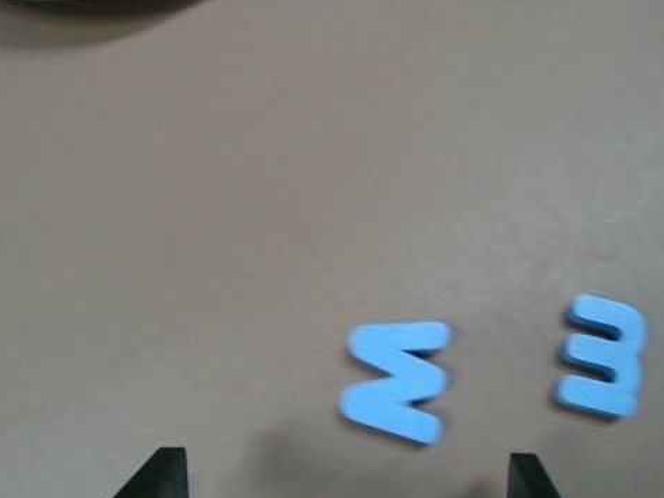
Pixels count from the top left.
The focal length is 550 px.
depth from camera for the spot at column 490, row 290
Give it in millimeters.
185 millimeters
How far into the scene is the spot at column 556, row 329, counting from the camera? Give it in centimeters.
17.8 centimeters
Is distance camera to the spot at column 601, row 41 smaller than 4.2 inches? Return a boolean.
False
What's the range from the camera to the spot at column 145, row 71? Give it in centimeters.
22.8 centimeters
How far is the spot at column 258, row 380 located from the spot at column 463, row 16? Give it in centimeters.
16.6 centimeters
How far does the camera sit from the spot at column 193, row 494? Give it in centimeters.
17.3 centimeters
